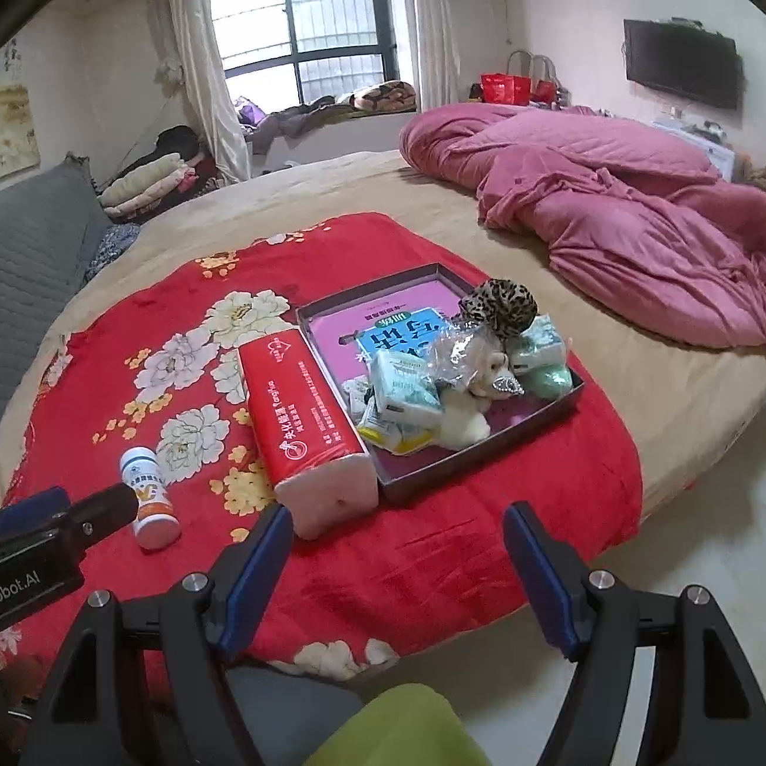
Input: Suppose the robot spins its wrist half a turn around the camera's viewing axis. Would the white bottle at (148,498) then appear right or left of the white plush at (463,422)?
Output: right
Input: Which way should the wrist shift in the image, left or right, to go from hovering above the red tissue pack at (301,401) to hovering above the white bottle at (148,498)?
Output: left
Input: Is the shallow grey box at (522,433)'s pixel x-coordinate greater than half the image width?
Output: yes
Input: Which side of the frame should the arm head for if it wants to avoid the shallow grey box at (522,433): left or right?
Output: left
